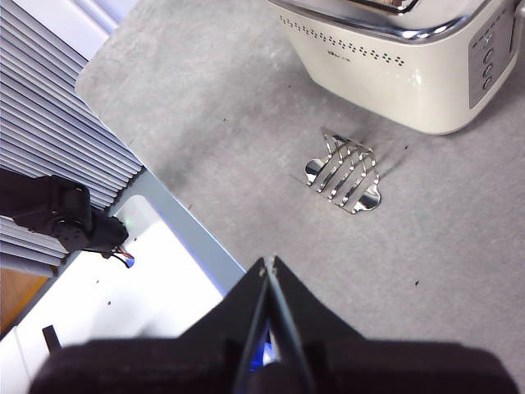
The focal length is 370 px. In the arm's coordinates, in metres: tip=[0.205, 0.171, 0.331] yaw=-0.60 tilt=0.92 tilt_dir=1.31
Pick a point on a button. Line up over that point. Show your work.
Button: at (489, 55)
Going straight down, the gripper lands at: (388, 355)
Error right in the picture ≈ 0.137 m
Error up in the picture ≈ 0.243 m
Picture right, in the arm's axes = (cos(yaw), sin(yaw)) = (cos(-0.60), sin(-0.60)) = (0.825, -0.565)
Picture up, in the arm's axes = (-sin(yaw), cos(yaw)) = (0.565, 0.825)
Move = error right × picture right + error up × picture up = 0.137 × (0.825, -0.565) + 0.243 × (0.565, 0.825) = (0.250, 0.123) m
New position = tip + move = (0.205, 0.171) + (0.250, 0.123) = (0.455, 0.294) m
Length of the move = √(0.250² + 0.123²) = 0.279 m
Lined up already (within 0.02 m)? 0.279 ≥ 0.02, so no
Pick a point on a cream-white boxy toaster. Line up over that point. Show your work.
Cream-white boxy toaster: at (423, 63)
Going straight down, the gripper lands at: (388, 355)
Error right in the picture ≈ 0.077 m
Error up in the picture ≈ 0.220 m
Picture right, in the arm's axes = (cos(yaw), sin(yaw)) = (cos(-0.60), sin(-0.60)) = (0.825, -0.565)
Picture up, in the arm's axes = (-sin(yaw), cos(yaw)) = (0.565, 0.825)
Move = error right × picture right + error up × picture up = 0.077 × (0.825, -0.565) + 0.220 × (0.565, 0.825) = (0.188, 0.138) m
New position = tip + move = (0.205, 0.171) + (0.188, 0.138) = (0.393, 0.309) m
Length of the move = √(0.188² + 0.138²) = 0.233 m
Lined up already (within 0.02 m)? 0.233 ≥ 0.02, so no
